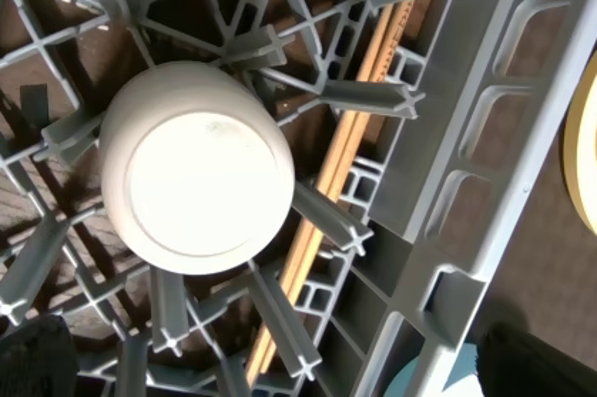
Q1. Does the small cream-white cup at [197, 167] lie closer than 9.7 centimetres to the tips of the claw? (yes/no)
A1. Yes.

